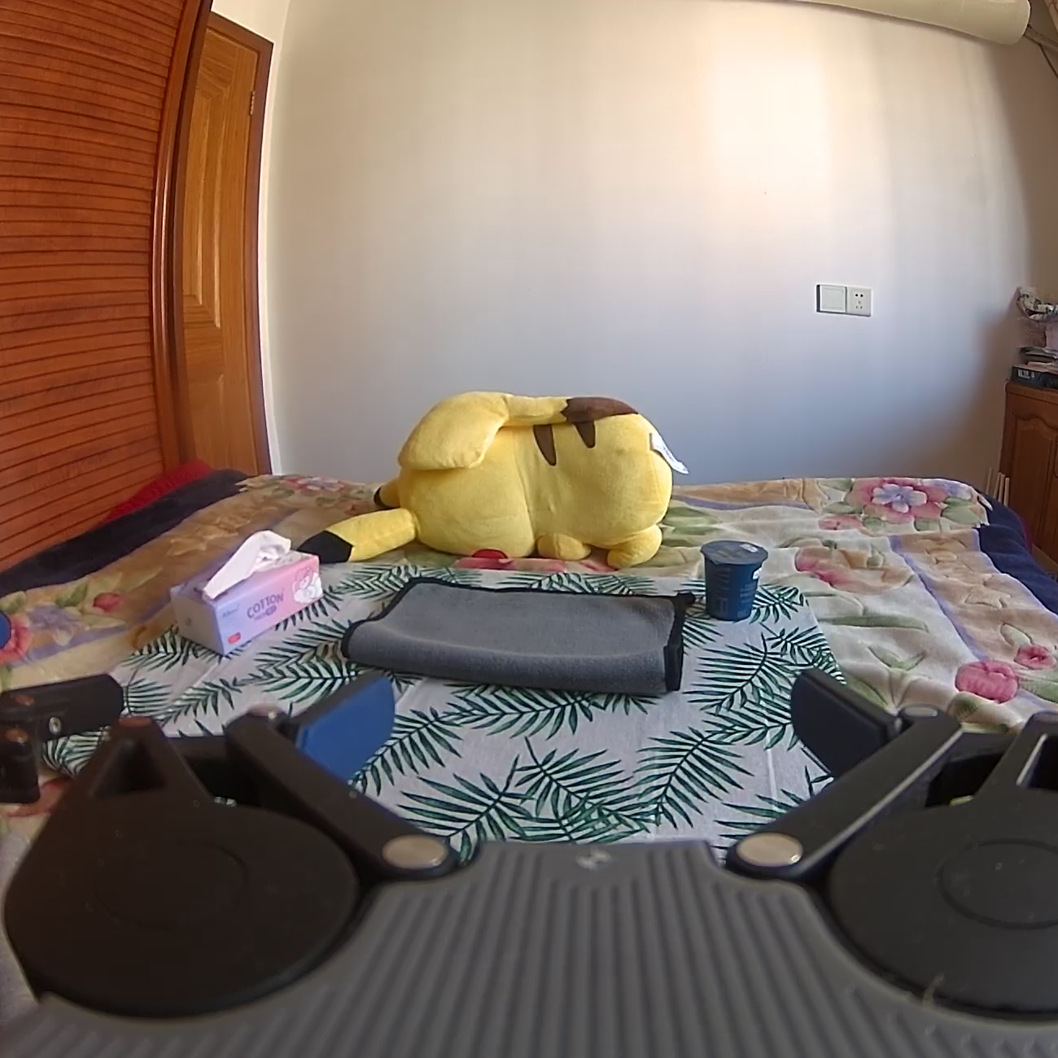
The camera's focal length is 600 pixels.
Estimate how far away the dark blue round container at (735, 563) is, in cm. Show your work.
Real span: about 8.1 cm
Edges: (734, 540), (734, 620)
Span in pixels = 620 - 540 = 80 px
Distance from the camera = focal length * real span / span in pixels = 600 * 8.1 / 80 = 60.8 cm
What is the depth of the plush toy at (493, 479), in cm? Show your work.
Real span: about 21.6 cm
Edges: (492, 548), (495, 393)
Span in pixels = sqrt((495 - 492)^2 + (548 - 393)^2) = 155 px
Distance from the camera = focal length * real span / span in pixels = 600 * 21.6 / 155 = 83.6 cm
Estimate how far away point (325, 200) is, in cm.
166.9
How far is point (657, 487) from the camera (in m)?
0.79
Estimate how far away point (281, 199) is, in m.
1.68
